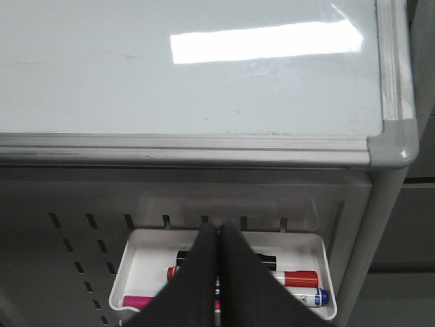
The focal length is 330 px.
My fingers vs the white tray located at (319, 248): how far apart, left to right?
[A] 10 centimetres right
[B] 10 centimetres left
[A] 10 centimetres right
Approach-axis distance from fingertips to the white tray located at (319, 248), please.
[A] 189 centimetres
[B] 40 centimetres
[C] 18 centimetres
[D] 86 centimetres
[C] 18 centimetres
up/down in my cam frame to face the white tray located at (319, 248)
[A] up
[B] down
[B] down
